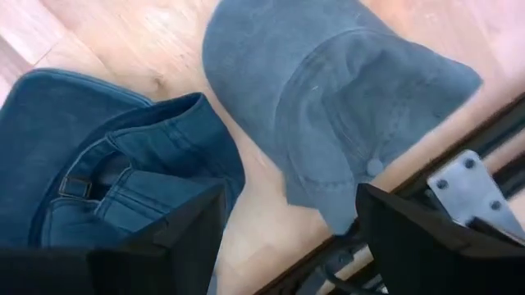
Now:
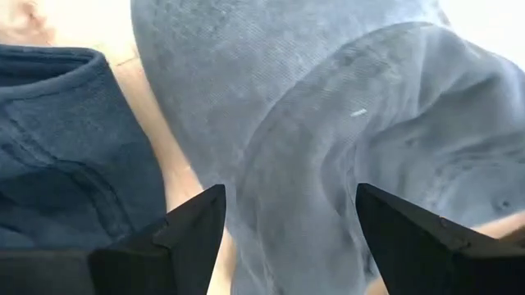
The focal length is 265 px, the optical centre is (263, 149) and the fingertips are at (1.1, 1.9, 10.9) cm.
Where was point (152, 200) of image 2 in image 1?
[232, 159]
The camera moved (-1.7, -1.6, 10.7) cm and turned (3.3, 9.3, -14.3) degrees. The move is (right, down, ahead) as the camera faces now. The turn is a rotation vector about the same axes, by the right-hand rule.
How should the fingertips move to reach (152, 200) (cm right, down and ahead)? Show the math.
In image 1: (232, 159)
Lens distortion: small
With the camera's turn undone = (232, 159) rotated by (-3.3, -9.3, 14.3) degrees = (184, 161)
Shift in y = 161 − 200 = -39 px
Pixels from centre = 161 − 149 = 12 px
Depth = (focal length × move down − pixels from centre × move ahead) / shift = (265 × (-1.6) − 12 × 10.7) / (-39) = (-424 − 128.4) / (-39) = -552.4 / (-39) = 14.2 cm
Right of the camera = (x − centre x) × depth / focal length = (152 − 263) × 14.2 / 265 = -5.9 cm
Down from the camera = (y − centre y) × depth / focal length = (200 − 149) × 14.2 / 265 = 2.7 cm
Offset = (right, down, depth) − fingertips = (-5.9, 2.7, 14.2) − (1.1, 1.9, 10.9) = (-7.0, 0.8, 3.3) cm
Between the fingers? no
